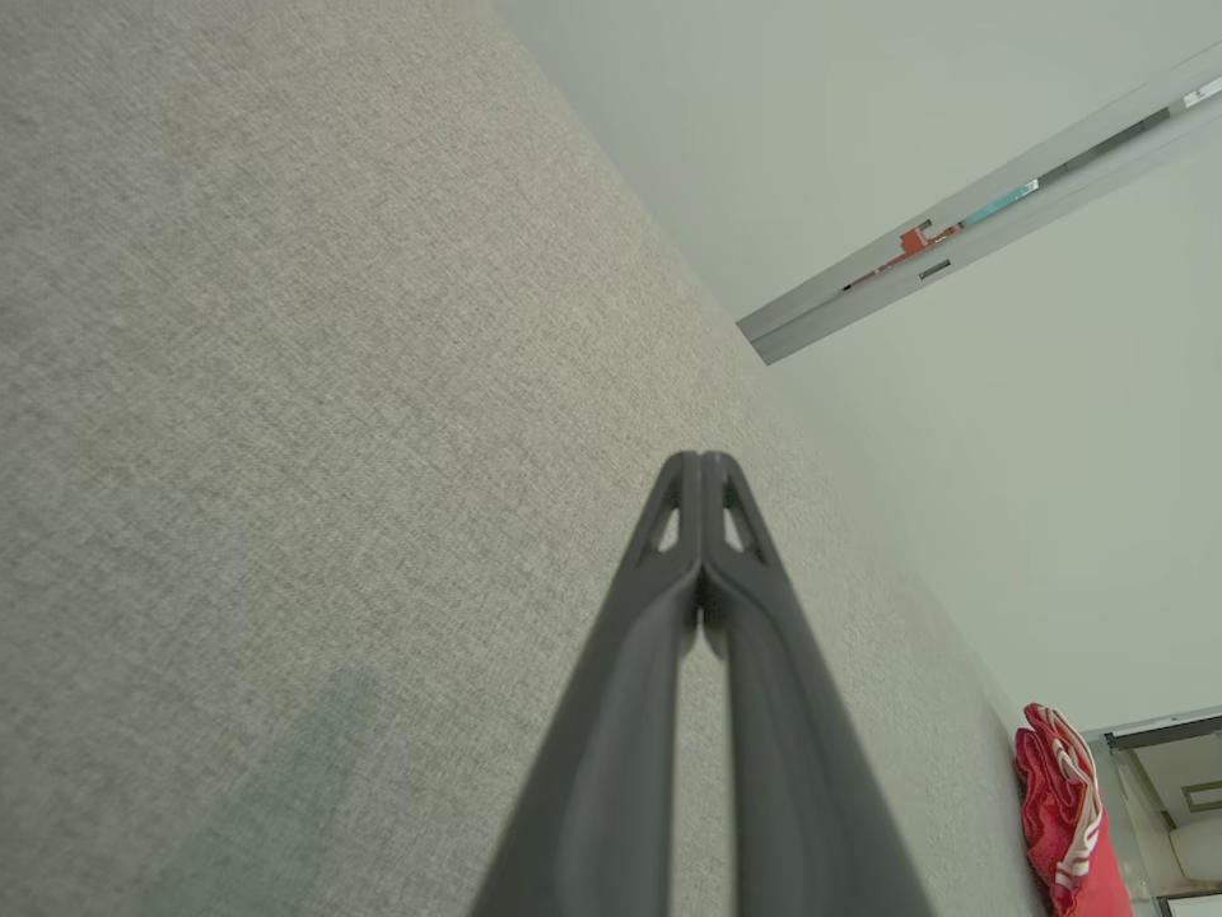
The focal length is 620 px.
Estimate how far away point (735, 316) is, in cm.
77.4
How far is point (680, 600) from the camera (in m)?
0.073
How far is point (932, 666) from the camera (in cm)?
46.2
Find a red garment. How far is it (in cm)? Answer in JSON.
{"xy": [1063, 810], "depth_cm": 48.7}
